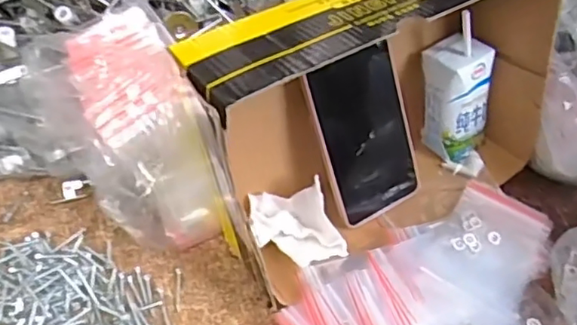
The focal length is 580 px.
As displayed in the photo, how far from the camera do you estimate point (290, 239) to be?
46.1 cm

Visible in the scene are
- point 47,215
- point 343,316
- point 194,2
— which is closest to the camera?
point 343,316

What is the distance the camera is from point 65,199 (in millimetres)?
528

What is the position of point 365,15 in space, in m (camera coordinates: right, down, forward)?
(0.050, -0.094, 0.367)

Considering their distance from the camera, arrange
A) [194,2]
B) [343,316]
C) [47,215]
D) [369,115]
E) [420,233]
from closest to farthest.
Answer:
[343,316], [420,233], [47,215], [194,2], [369,115]

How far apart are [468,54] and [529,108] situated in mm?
74

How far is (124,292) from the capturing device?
1.497ft

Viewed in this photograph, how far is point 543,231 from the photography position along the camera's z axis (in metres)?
0.465

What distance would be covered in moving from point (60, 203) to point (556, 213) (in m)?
0.432

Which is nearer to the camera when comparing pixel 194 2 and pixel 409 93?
pixel 409 93

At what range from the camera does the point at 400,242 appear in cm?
45.8

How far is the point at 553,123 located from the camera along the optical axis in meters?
0.453

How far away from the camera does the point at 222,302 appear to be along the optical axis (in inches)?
17.66

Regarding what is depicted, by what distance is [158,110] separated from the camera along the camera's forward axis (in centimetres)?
47.7

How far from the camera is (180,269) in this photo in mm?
471

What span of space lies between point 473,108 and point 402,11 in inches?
6.29

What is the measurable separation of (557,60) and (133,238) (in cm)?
38.5

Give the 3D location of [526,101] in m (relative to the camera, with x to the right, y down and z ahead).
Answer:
(0.202, -0.052, 0.476)

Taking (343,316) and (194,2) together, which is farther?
(194,2)

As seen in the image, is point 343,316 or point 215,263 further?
point 215,263

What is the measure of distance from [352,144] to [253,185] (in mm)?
226

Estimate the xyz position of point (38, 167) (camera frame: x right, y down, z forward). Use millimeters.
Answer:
(-219, 5, 526)

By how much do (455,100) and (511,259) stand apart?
0.449 feet
